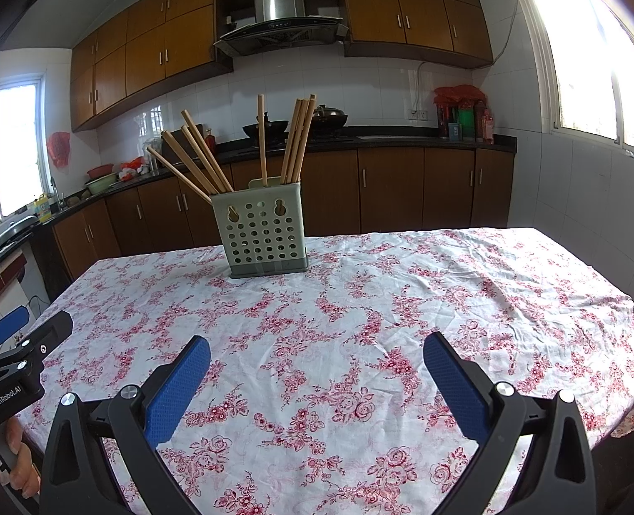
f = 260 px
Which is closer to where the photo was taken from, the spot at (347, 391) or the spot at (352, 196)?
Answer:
The spot at (347, 391)
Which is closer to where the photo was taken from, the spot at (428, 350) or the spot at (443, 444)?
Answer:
The spot at (428, 350)
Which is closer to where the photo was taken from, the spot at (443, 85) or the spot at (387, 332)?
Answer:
The spot at (387, 332)
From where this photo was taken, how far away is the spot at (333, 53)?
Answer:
156 centimeters
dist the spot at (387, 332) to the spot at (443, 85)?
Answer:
228 centimeters
